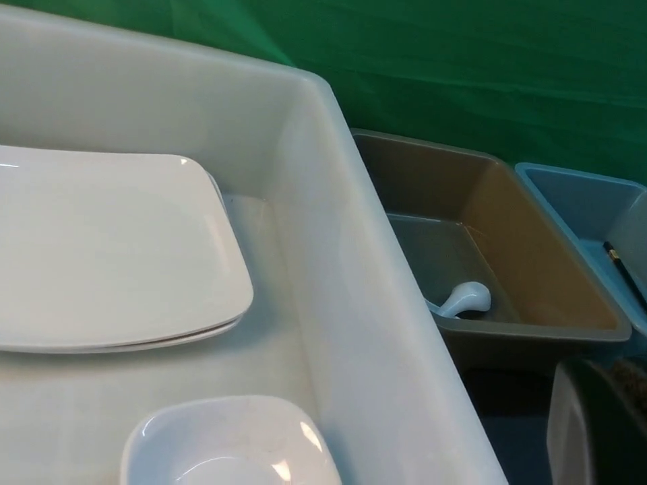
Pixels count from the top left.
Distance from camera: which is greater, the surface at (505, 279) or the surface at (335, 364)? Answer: The surface at (505, 279)
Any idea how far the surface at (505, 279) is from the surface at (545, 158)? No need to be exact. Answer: 19 cm
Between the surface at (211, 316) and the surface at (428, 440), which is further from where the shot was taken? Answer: The surface at (211, 316)
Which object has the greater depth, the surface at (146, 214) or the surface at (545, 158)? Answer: The surface at (545, 158)
